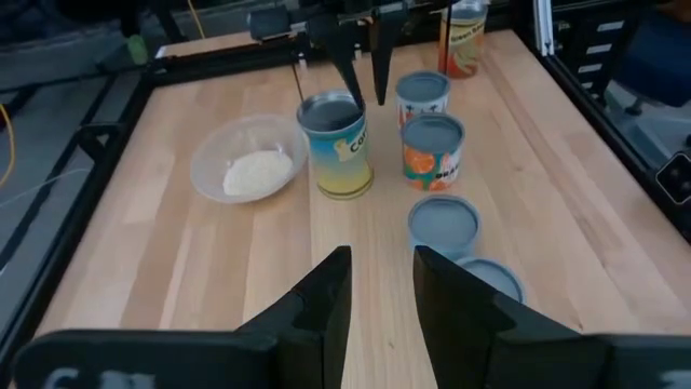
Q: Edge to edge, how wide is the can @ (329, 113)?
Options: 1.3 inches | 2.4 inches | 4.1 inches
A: 2.4 inches
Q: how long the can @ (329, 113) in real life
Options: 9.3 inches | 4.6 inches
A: 4.6 inches
